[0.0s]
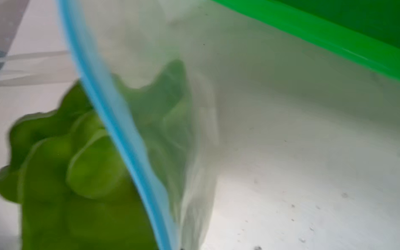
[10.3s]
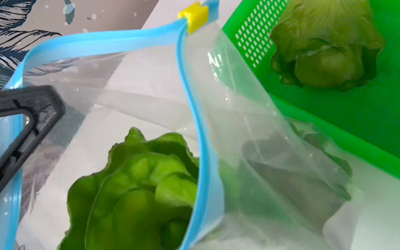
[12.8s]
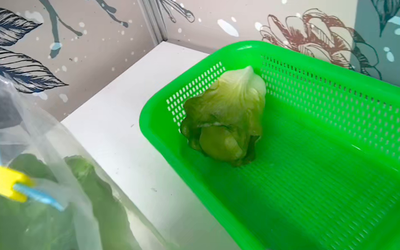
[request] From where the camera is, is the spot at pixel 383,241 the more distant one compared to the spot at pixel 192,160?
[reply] No.
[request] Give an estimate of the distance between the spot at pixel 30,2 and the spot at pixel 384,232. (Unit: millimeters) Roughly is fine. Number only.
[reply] 763
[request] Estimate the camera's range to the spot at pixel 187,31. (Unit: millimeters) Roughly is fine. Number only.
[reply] 815
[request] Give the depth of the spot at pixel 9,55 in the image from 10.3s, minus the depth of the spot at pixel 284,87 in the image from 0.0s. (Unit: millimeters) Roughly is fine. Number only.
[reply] 238
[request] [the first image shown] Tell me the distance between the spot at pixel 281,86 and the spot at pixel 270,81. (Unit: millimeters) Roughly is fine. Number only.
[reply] 11
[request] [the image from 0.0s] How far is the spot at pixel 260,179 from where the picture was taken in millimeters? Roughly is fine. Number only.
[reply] 280
